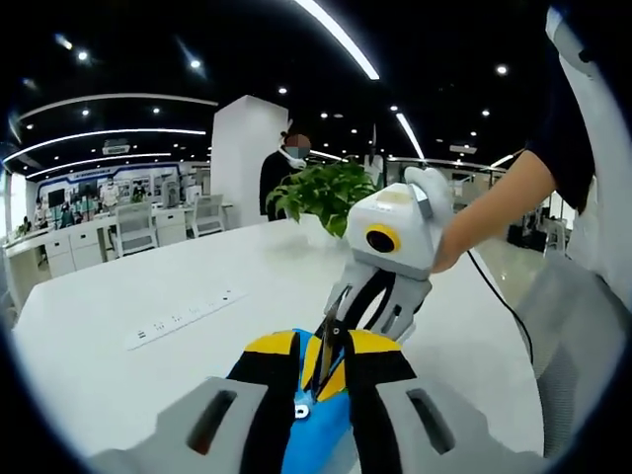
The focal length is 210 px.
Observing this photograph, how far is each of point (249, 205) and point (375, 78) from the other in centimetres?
263.5

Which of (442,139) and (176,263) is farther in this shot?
(442,139)

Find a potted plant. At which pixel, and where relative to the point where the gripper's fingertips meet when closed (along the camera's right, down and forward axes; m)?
(321, 193), offset (0.000, -0.203, 0.551)

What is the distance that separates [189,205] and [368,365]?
3067 millimetres

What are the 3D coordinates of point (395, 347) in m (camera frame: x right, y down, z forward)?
(0.034, 0.049, 0.080)

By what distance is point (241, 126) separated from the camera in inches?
108.97

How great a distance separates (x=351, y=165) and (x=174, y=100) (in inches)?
157.61

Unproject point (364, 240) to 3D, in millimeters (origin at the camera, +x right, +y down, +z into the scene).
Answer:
(34, 2, 157)

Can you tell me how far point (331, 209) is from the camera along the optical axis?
67.5 centimetres

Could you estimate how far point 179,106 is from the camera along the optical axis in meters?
2.746

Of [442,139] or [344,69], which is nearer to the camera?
[344,69]

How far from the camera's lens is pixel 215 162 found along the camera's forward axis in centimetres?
318.0

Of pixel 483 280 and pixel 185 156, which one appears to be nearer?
pixel 483 280

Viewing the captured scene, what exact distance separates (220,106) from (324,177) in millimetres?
3876

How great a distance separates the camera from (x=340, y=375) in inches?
5.13

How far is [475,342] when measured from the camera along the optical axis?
24.1 cm

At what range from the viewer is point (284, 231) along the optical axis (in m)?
1.044

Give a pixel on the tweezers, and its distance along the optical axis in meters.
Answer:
(326, 350), 0.143 meters

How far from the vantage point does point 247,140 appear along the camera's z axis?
9.340 feet

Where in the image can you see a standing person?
[281, 168]
